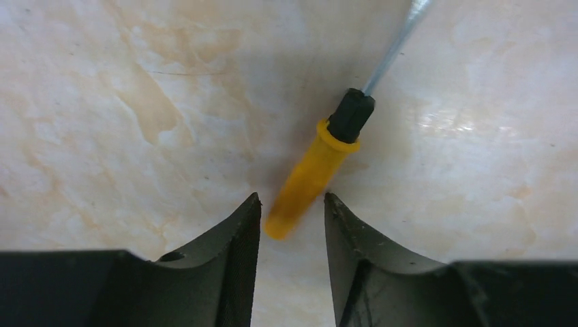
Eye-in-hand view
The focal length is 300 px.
(1) Not the pixel distance, the real one: how far is the yellow-handled screwdriver located at (307, 180) from the spot at (270, 17)?
Solution: 2.8 in.
(2) Depth-wise, which is further back, the spot at (270, 17) or the yellow-handled screwdriver located at (307, 180)?
Solution: The yellow-handled screwdriver located at (307, 180).
(3) depth of the spot at (201, 258)
Solution: 2.9 in.
(4) From where this photo was taken, how far away is the spot at (246, 231)?
Solution: 3.9 in.
(5) I want to know how far the spot at (366, 154) is from the spot at (377, 131).
Solution: 0.5 in.
(6) Estimate the distance from the camera to the spot at (366, 154).
Solution: 5.2 in.
(7) Find the distance between the spot at (467, 133) and the spot at (201, 258).
Solution: 4.2 in.
(8) Find the distance between the spot at (377, 131) and the camera.
Solution: 4.9 in.
